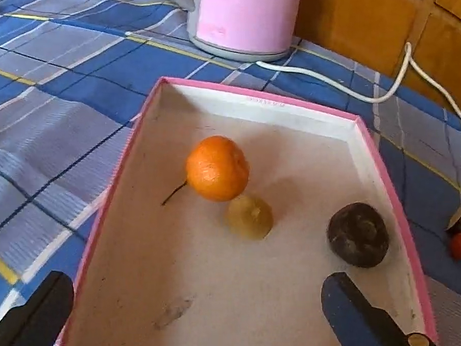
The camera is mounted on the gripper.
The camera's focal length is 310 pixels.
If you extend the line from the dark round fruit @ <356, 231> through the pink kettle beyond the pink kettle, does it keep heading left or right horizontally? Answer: left
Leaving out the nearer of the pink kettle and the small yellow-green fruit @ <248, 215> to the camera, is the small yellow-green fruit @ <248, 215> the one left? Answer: no
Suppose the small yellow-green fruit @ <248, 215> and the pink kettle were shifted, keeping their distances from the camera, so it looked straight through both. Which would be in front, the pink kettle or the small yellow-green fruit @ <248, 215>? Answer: the small yellow-green fruit
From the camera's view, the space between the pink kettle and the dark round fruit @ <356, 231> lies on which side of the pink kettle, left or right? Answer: right
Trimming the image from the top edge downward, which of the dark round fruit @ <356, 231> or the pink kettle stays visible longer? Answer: the dark round fruit
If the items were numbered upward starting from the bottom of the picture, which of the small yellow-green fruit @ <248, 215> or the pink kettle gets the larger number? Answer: the pink kettle
